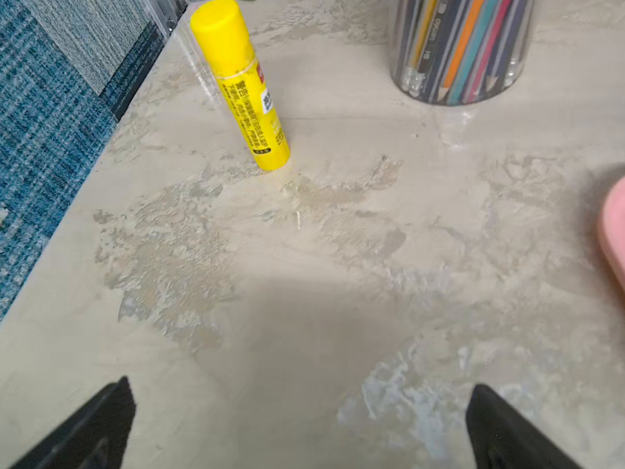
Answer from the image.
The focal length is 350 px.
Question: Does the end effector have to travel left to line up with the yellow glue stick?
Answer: Yep

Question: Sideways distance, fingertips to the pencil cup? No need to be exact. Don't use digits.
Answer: Eight centimetres to the right

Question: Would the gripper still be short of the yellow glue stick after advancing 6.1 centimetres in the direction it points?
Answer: Yep

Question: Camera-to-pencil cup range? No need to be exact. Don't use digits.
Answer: Seventeen centimetres

